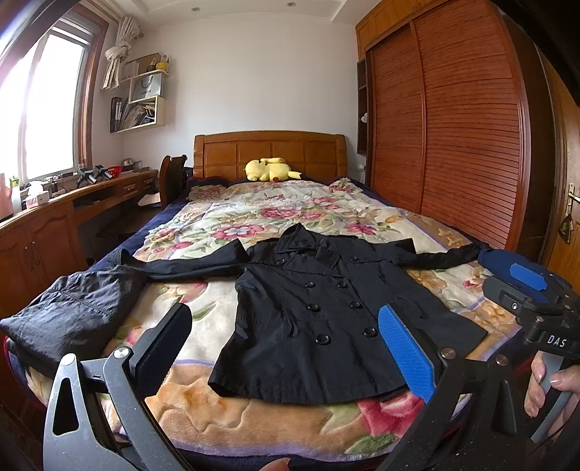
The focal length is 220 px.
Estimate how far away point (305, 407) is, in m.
0.23
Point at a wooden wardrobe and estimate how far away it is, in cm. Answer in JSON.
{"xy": [454, 154], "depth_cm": 82.1}
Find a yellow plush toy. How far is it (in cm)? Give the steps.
Location: (274, 169)
Endpoints: (245, 170), (290, 169)
Size in pixels = √((290 - 245)² + (170 - 169)²) = 45 px
Actual size ≈ 37.3 cm
Depth = focal length · actual size / size in pixels = 220 · 37.3 / 45 = 182.4 cm
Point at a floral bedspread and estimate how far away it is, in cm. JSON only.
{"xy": [200, 421], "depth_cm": 19.3}
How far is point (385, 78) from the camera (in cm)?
125.2
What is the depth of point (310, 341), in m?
0.34
